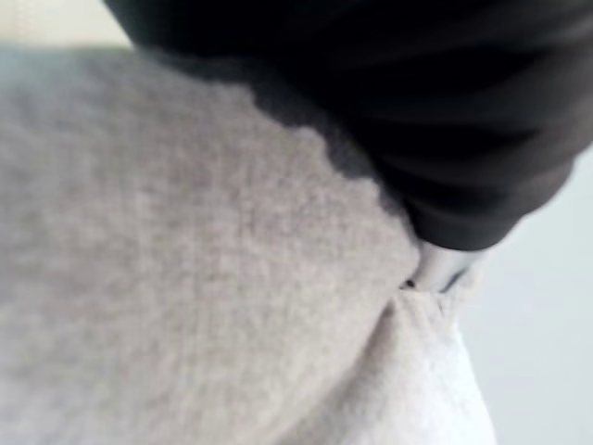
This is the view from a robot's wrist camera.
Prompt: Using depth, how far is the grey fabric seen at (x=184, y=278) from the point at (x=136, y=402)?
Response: Close to 0.016 metres.

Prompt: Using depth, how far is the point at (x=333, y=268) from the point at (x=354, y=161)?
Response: Close to 0.026 metres.

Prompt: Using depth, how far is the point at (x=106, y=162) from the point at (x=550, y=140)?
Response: Close to 0.075 metres.

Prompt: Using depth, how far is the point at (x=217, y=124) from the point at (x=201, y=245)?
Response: Close to 0.021 metres.

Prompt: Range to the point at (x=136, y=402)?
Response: I'd say 0.035 metres.

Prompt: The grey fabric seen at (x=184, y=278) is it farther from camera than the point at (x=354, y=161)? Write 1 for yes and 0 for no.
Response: 0

